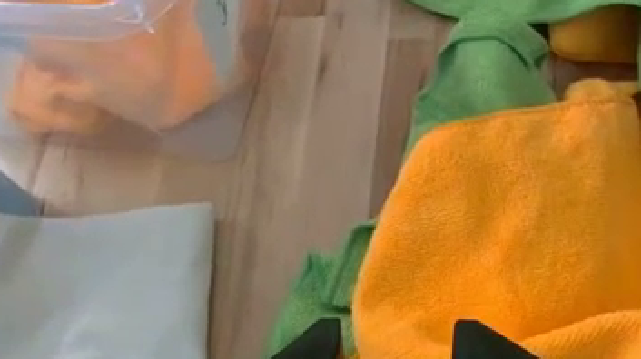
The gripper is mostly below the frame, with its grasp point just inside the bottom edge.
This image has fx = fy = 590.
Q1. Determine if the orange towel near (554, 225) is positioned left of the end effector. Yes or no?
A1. no

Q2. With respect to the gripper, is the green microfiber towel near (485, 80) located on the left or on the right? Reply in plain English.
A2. Relative to the end effector, the green microfiber towel near (485, 80) falls on the right.

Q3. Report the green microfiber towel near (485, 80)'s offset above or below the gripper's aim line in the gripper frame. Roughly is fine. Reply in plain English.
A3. The TCP, moving up or down in the gripper frame to center on the green microfiber towel near (485, 80), needs to go 0.03 metres up.

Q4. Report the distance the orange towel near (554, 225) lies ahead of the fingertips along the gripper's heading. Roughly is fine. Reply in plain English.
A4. The forward distance from the fingertips along the approach axis to the orange towel near (554, 225) is 0.16 metres.

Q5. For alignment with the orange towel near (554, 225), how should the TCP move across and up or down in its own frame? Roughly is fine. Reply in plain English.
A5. The sideways and vertical offset from the gripper's axis to the orange towel near (554, 225) is 0.08 metres right and 0.03 metres down.

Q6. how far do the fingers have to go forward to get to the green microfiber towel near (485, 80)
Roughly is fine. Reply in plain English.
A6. The remaining forward travel before the fingers are even with the green microfiber towel near (485, 80) is 0.22 metres.

